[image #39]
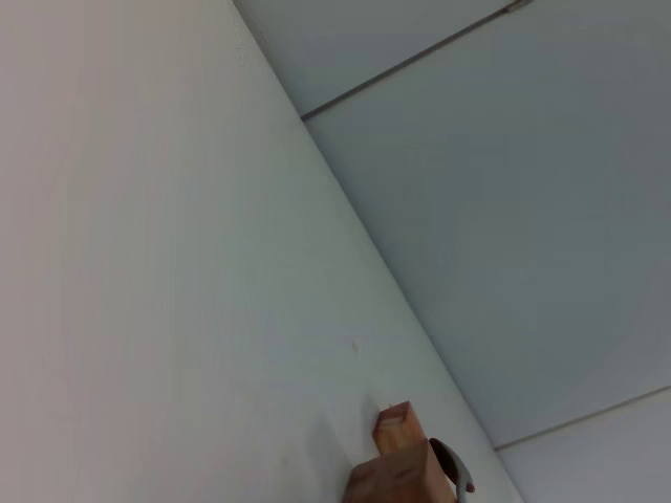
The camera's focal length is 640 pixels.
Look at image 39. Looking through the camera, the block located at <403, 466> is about 204 mm away.
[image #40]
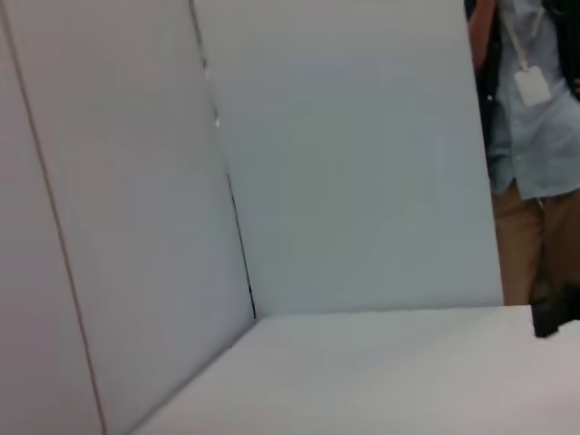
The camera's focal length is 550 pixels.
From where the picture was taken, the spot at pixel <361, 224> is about 906 mm away.
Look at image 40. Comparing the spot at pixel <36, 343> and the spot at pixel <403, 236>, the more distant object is the spot at pixel <403, 236>.
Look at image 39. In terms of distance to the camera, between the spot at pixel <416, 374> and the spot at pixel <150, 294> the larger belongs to the spot at pixel <416, 374>.
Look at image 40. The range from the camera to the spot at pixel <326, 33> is 873 mm.
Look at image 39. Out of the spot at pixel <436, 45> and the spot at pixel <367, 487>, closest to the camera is the spot at pixel <367, 487>.
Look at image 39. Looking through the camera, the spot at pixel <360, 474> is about 214 mm away.
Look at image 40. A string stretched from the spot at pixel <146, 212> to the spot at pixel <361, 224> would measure 345 mm.
